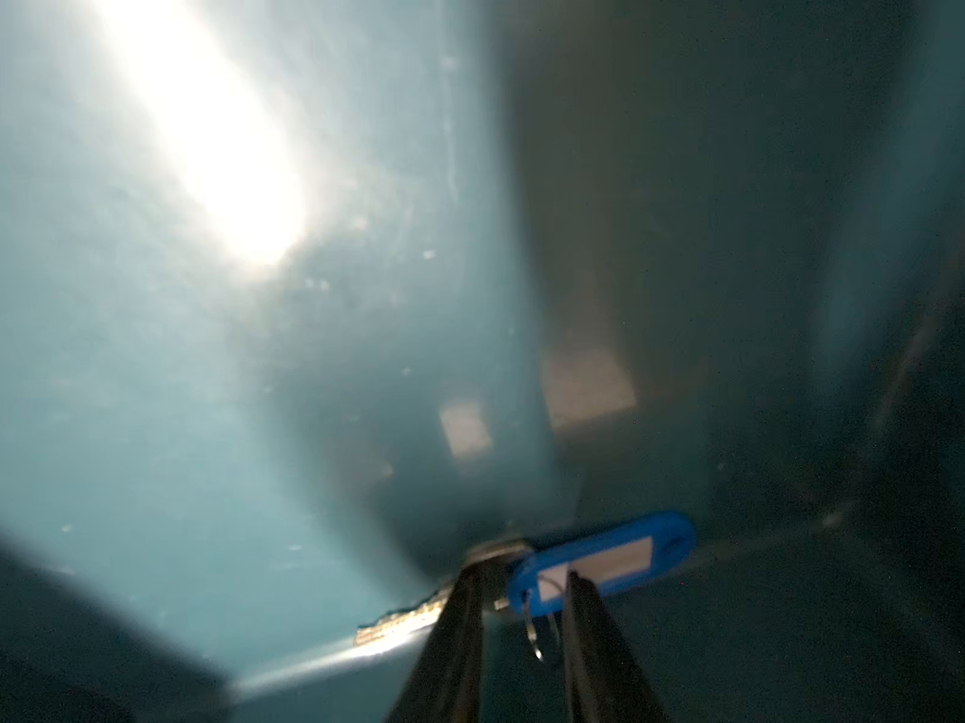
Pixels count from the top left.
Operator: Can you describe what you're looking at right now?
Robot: I see a key with a tag on a split ring, lying on a shiny, scuffed blue-green surface just beyond my dark gripper fingers.
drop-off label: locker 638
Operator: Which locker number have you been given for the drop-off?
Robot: I've been given locker 638.
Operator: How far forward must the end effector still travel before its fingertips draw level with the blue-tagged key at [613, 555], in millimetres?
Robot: 6
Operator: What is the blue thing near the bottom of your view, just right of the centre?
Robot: It's a key tag with a pale label.
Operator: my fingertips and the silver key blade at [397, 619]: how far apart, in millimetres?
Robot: 34
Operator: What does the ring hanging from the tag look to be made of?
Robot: Shiny metal
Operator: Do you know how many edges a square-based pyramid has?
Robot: Eight edges
